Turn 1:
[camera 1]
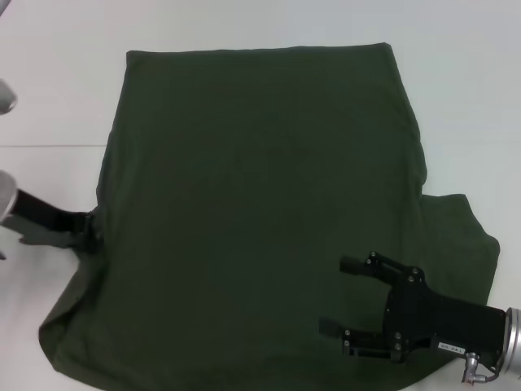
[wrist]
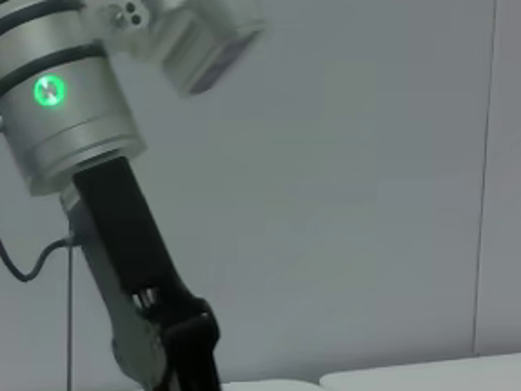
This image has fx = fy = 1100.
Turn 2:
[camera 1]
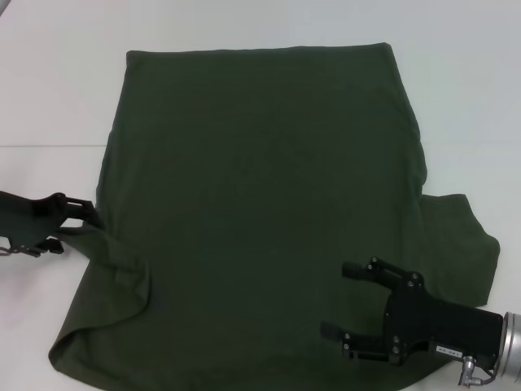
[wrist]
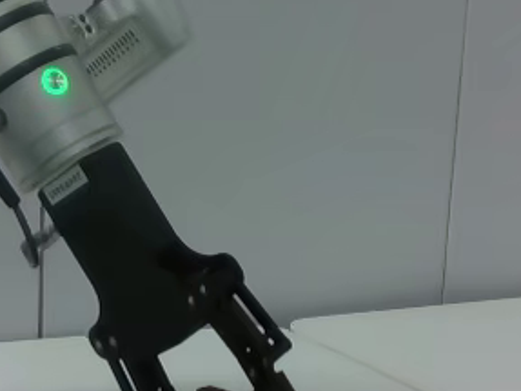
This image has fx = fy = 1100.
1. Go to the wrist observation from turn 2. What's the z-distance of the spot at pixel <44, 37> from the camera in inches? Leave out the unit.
21.0
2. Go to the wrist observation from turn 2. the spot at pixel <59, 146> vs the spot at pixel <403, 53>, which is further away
spot at pixel <403, 53>
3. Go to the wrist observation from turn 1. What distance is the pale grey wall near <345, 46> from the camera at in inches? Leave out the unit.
37.2
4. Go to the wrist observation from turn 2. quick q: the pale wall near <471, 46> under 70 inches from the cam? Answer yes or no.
yes
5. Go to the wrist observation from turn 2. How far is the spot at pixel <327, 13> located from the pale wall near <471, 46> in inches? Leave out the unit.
6.2
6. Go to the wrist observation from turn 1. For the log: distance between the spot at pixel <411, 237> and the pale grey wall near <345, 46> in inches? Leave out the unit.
7.2
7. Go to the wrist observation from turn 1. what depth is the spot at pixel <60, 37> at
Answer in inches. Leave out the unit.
19.7
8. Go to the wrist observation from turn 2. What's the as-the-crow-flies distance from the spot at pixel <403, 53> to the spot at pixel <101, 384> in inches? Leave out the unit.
16.7
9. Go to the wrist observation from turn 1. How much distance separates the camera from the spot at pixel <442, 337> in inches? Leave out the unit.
40.6
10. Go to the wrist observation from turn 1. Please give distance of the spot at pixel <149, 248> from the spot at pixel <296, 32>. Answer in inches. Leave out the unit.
18.1
